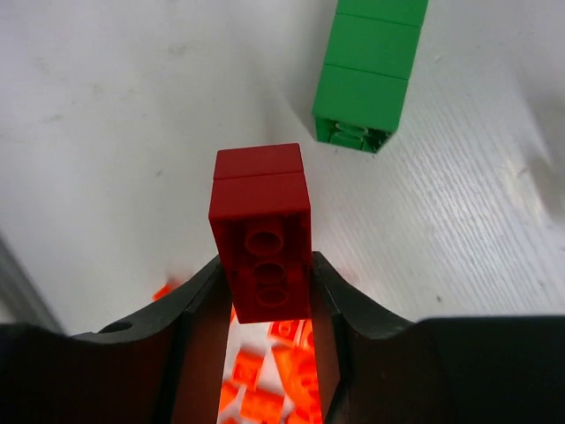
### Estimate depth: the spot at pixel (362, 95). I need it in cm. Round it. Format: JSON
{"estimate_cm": 12}

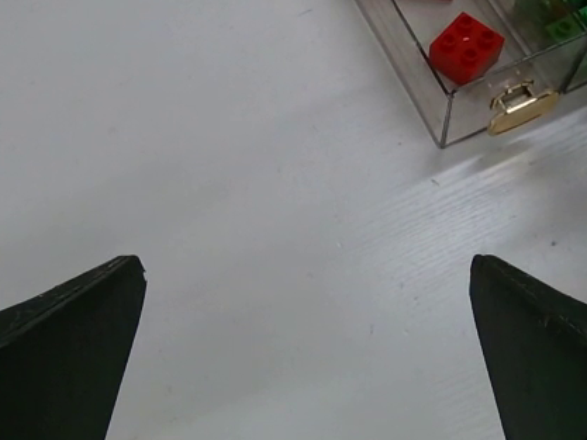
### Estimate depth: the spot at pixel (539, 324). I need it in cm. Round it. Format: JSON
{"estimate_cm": 10}

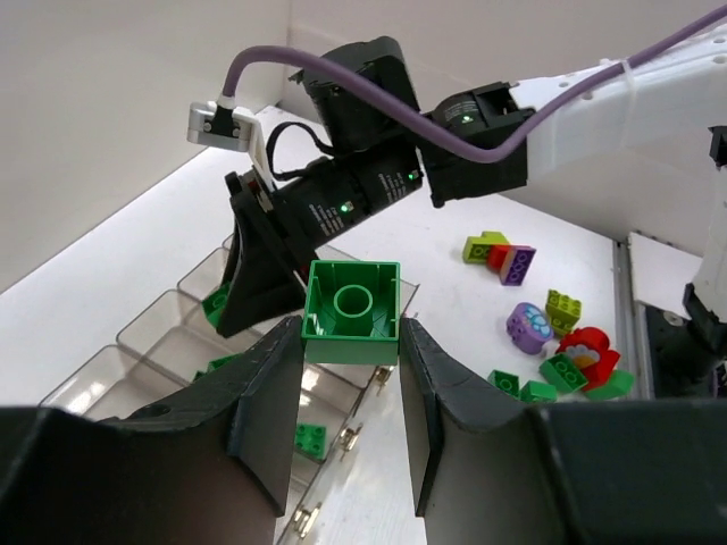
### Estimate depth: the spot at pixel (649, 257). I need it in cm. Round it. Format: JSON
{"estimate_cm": 77}

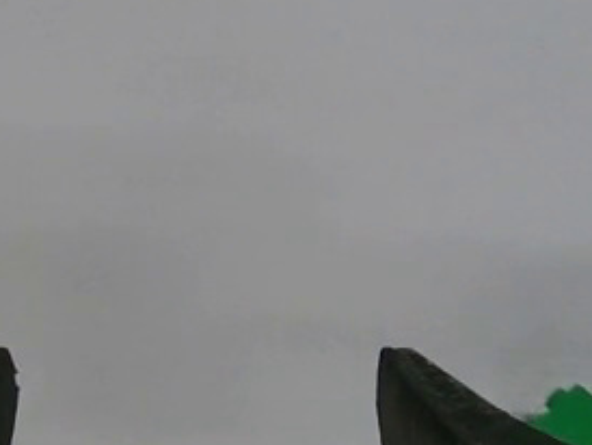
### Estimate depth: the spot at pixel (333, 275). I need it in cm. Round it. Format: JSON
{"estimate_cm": 39}

